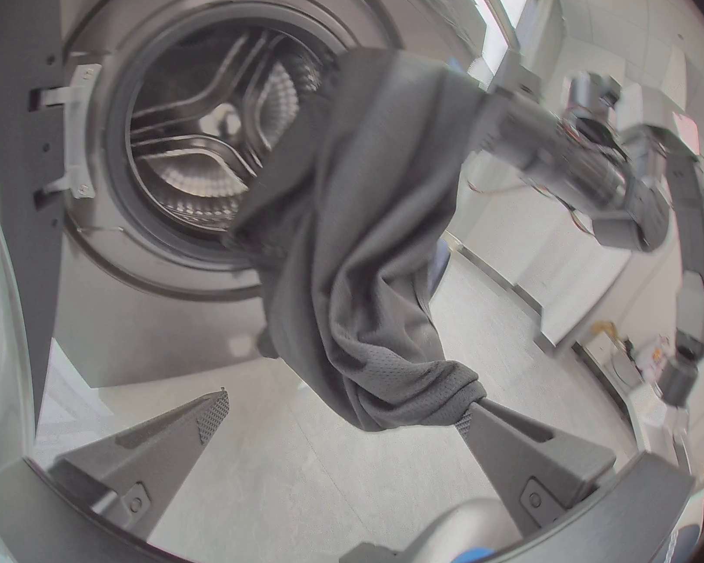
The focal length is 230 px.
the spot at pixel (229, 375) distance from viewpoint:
0.443 m
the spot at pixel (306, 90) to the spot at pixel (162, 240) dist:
0.484 m
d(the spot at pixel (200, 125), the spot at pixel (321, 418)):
0.690 m
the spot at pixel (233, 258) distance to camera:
0.290 m
